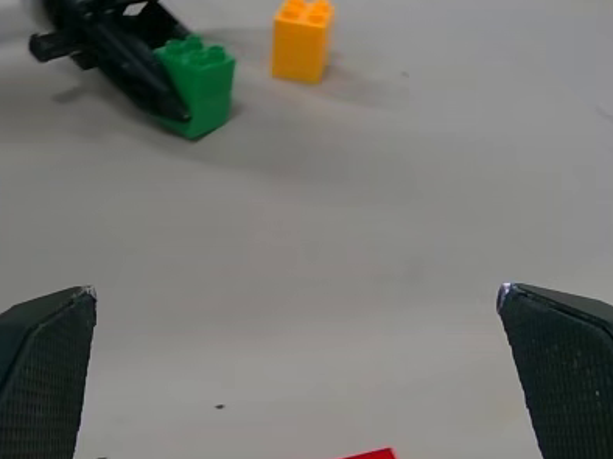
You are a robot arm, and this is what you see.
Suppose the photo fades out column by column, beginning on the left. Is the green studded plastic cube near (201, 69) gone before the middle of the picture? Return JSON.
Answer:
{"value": "yes"}
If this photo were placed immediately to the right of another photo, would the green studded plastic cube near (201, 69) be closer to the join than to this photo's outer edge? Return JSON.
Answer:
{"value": "yes"}
